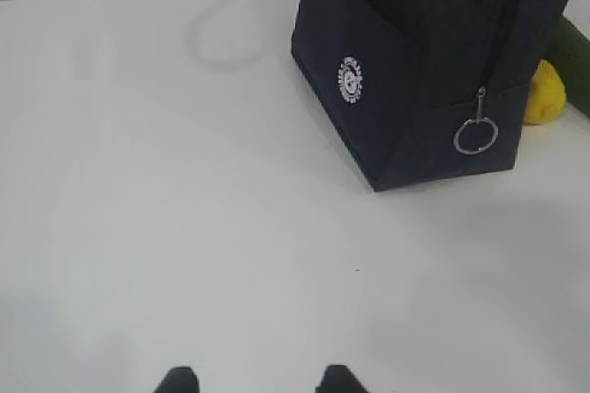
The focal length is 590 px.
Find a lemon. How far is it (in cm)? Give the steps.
Location: (545, 105)
Edges: (543, 123), (553, 67)
Span in pixels = sqrt((553 - 543)**2 + (123 - 67)**2) = 57 px
Actual span ~ 4.1 cm
Distance = focal length * actual span / span in pixels = 590 * 4.1 / 57 = 42.4 cm
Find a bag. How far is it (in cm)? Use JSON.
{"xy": [420, 69], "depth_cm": 35.4}
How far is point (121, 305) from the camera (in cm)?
36.5
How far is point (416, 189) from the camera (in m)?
0.418
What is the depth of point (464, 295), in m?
0.362
